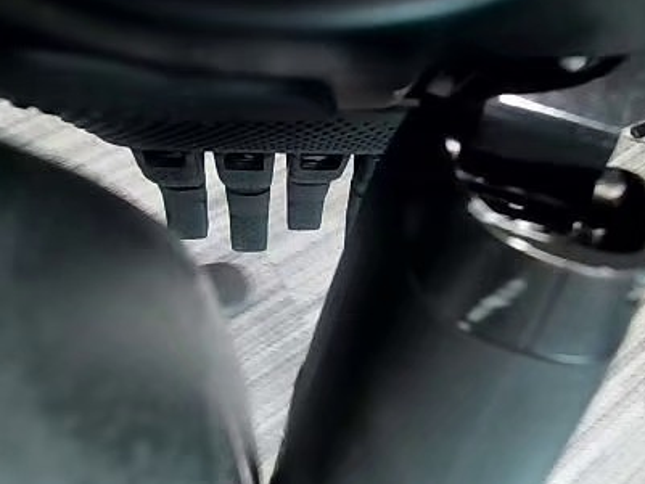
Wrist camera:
1. Need the closer of pixel x=399, y=447 and pixel x=225, y=166 to the camera.
Pixel x=399, y=447.
2. Depth reading at pixel x=451, y=143? Measure in metres. A rough figure will do.
About 0.06 m.
3. In this image, is pixel x=322, y=468 over 0.044 m away from the camera? Reply YES or NO.
YES.
4. Looking at this photo, what's the depth of pixel x=267, y=121? Measure in metres. A rough figure will do.
About 0.07 m.
5. Work out how far pixel x=451, y=143 is from pixel x=399, y=447. Measure in metres. A rough figure will do.
About 0.04 m.
6. Quick check: how far is pixel x=18, y=369 from pixel x=225, y=166? Measure in metres. A rough figure will do.
About 0.08 m.
